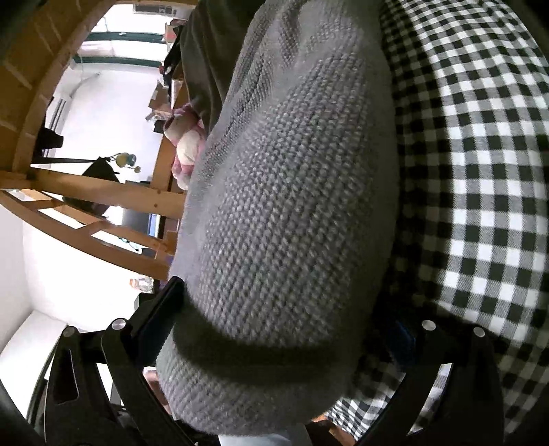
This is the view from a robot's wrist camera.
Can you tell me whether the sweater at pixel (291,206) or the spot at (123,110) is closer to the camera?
The sweater at pixel (291,206), by the look of it.
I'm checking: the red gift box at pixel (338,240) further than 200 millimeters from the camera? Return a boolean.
I don't see the red gift box anywhere in the frame.
